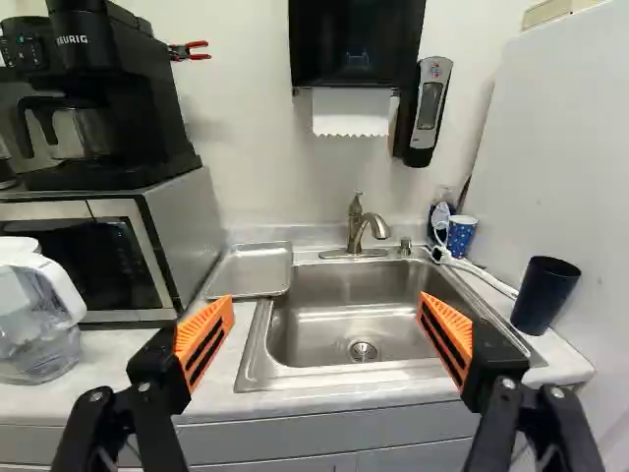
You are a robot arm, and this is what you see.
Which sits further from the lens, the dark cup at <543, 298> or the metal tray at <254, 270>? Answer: the metal tray
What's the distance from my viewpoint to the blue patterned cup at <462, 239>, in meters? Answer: roughly 0.803 meters
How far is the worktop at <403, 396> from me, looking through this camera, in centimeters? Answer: roughly 43.0 centimeters
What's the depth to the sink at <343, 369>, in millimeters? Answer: roughly 468 millimeters
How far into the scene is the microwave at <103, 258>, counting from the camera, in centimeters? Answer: roughly 46.9 centimeters
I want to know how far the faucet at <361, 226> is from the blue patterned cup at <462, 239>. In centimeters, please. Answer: roughly 35.8 centimeters
